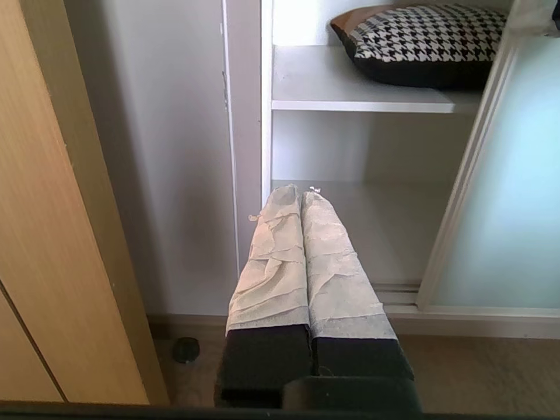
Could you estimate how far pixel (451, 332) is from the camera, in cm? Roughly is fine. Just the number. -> 91
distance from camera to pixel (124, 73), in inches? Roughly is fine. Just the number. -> 22
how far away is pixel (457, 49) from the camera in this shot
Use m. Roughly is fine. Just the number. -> 0.70
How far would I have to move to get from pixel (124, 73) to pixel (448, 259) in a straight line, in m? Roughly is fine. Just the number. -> 0.70
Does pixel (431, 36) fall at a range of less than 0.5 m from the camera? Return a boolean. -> false
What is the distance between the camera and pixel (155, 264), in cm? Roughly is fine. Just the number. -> 76
